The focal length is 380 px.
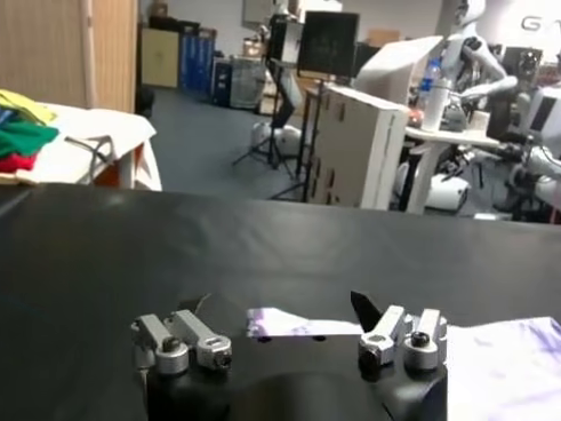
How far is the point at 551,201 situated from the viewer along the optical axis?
1.891 m

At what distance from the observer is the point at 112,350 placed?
0.951 feet

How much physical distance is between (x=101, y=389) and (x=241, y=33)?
22.925 feet

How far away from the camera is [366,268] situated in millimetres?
458

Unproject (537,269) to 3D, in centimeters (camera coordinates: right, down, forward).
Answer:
(34.7, 7.9, 51.3)

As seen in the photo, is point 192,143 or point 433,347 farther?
point 192,143

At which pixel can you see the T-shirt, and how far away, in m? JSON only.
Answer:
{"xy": [498, 367], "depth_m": 0.282}

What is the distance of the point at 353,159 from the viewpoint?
4.887ft

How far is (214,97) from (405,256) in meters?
6.410

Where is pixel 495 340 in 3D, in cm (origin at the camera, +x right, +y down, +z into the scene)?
(17.6, 10.6, 31.0)

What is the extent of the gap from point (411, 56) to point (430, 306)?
2.374 metres

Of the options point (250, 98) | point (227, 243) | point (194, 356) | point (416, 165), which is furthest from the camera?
point (250, 98)

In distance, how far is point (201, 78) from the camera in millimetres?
6757

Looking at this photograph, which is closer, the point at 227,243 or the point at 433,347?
the point at 433,347

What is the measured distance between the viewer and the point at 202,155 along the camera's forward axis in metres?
3.644

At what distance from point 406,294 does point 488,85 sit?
106.77 inches

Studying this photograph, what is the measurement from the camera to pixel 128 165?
1.084 m

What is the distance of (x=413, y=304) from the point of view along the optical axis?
1.320 feet
